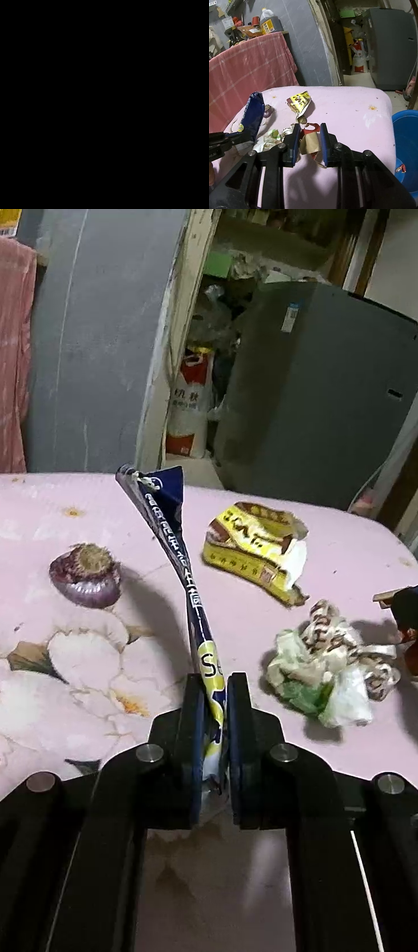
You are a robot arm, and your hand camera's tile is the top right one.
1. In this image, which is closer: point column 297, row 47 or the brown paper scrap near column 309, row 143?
the brown paper scrap near column 309, row 143
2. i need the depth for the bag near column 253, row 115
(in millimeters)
172 millimetres
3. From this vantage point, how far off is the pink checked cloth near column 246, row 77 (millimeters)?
337 millimetres
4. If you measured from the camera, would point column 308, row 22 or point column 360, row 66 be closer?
point column 308, row 22
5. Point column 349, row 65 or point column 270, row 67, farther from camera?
point column 349, row 65
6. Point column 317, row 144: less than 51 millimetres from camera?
no
